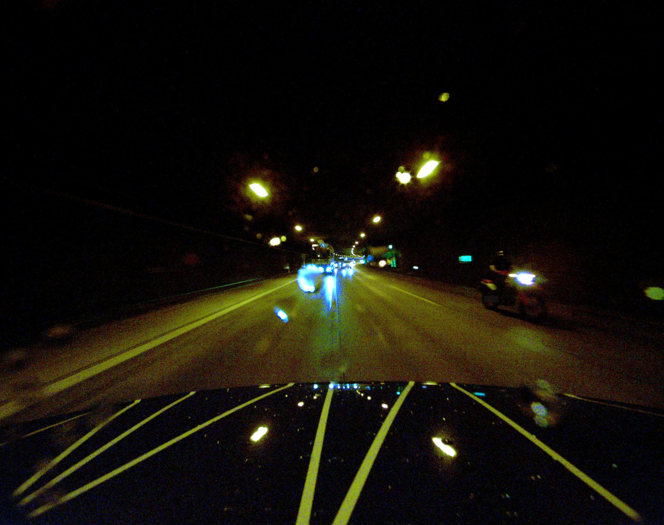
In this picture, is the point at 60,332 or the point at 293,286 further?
the point at 293,286

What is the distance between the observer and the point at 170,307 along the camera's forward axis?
30.1 feet

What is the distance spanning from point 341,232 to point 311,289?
12.7 m

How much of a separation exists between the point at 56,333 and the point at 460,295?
1167 centimetres

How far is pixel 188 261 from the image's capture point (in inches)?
480

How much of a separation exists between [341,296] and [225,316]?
527 centimetres

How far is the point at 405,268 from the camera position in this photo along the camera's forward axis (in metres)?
28.7

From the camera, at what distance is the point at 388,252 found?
38214 mm

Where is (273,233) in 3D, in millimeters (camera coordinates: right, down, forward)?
(-6181, -3236, 24309)

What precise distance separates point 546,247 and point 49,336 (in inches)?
627

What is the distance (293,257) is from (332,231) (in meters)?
17.5

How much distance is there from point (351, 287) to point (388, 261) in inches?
961

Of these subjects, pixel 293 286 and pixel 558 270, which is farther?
pixel 293 286

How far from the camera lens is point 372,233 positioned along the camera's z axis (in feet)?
97.0

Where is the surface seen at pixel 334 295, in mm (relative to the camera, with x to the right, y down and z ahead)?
(65, 1544, 11839)

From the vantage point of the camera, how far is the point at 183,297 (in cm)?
1142

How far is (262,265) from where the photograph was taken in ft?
78.8

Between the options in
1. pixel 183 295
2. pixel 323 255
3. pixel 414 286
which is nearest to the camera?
pixel 183 295

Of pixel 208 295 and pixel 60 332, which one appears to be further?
pixel 208 295

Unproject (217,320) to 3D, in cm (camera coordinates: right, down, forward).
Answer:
(-357, 169, 718)

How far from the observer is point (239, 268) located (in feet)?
60.2

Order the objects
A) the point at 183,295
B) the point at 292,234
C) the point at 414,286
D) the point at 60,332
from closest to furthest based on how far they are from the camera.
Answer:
the point at 60,332
the point at 183,295
the point at 414,286
the point at 292,234

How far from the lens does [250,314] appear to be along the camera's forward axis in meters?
7.86
